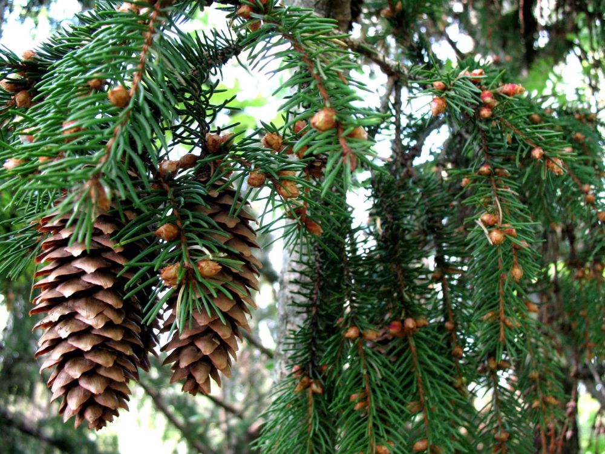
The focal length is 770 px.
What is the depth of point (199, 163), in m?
0.426
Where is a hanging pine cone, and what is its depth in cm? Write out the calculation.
Location: (88, 321)
Opposite edges: (70, 213), (99, 428)
Size in the image = √((99 − 70)² + (428 − 213)²) = 217 px
Real size ≈ 11.5 cm
Depth = focal length × real size / size in the image = 770 × 11.5 / 217 = 40.8 cm
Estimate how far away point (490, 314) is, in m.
0.528
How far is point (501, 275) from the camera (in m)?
0.514
